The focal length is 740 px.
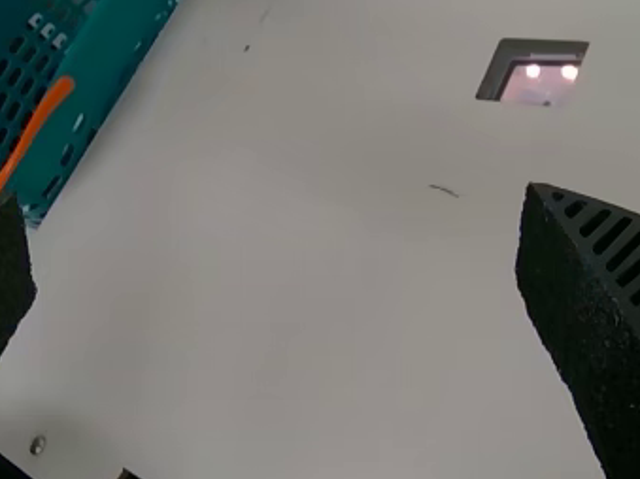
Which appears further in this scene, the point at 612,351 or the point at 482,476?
the point at 482,476

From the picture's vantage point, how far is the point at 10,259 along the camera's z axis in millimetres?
113

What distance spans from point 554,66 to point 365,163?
13.8cm

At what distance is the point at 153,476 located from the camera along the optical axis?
0.480 metres

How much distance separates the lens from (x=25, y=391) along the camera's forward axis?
57.8cm

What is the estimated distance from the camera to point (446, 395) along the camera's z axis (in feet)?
1.337

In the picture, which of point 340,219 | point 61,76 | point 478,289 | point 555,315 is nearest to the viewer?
point 555,315

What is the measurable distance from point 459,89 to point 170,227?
0.802 feet

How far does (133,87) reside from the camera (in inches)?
27.43

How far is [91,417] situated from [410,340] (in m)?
0.246

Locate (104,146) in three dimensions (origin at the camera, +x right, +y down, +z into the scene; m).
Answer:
(-0.197, -0.086, 0.677)

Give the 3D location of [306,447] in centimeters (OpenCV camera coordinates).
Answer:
(-0.8, 12.1, 43.6)

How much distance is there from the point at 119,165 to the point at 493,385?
397 mm

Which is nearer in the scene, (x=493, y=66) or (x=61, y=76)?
(x=493, y=66)

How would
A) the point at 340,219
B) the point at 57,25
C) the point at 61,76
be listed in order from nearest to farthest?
the point at 340,219, the point at 61,76, the point at 57,25

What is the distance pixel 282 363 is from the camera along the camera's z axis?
47.1cm

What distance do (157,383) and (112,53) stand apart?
33.1 cm

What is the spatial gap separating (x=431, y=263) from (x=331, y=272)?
0.070m

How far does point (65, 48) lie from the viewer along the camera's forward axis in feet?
2.953

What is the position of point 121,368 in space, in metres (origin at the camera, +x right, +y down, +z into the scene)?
(-0.143, 0.093, 0.538)

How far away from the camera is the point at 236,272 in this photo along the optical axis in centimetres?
52.6

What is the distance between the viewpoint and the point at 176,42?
697 mm

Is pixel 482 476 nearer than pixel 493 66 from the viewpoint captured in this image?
Yes
